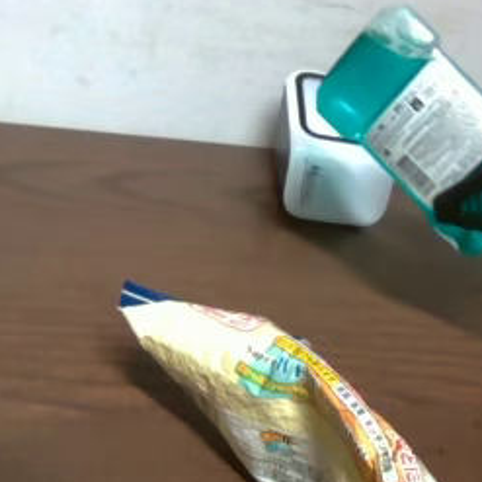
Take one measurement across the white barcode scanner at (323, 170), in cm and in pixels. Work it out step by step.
Actual span: about 11.5 cm
Edge pixels: (281, 107), (360, 226)
Span in pixels = sqrt((360 - 281)^2 + (226 - 107)^2) = 143 px
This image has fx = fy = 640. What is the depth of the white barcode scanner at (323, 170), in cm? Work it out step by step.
Distance = focal length * actual span / span in pixels = 640 * 11.5 / 143 = 51.5 cm
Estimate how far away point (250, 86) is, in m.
0.58
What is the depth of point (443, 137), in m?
0.34
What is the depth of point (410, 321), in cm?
43.4
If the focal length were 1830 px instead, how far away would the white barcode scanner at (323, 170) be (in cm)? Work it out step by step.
Distance = focal length * actual span / span in pixels = 1830 * 11.5 / 143 = 147.2 cm
